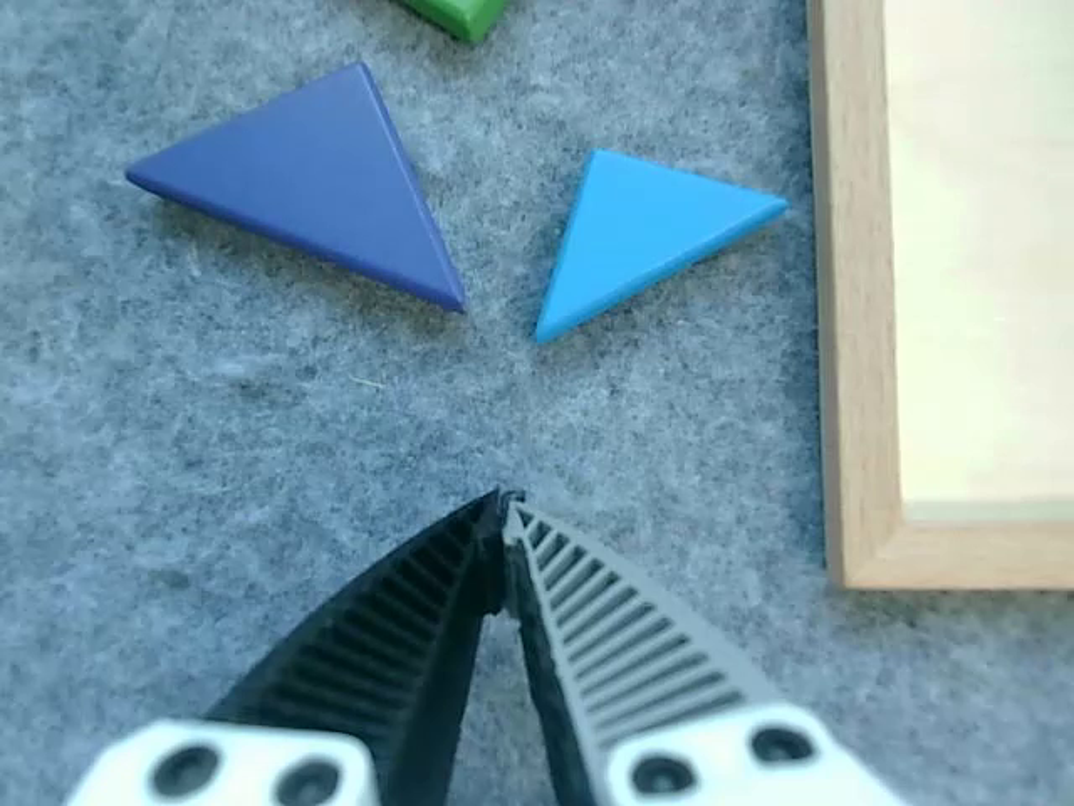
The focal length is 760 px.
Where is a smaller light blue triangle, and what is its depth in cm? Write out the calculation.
Position in the image: (633, 232)
Endpoints: (598, 150), (665, 278)
Span in pixels = sqrt((665 - 598)^2 + (278 - 150)^2) = 144 px
Real span ≈ 2.4 cm
Distance from the camera = focal length * real span / span in pixels = 760 * 2.4 / 144 = 12.7 cm
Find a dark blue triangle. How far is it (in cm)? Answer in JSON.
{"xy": [311, 178], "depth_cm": 13.0}
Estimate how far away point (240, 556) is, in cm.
13.6
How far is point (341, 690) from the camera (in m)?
0.09
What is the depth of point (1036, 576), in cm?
12.0
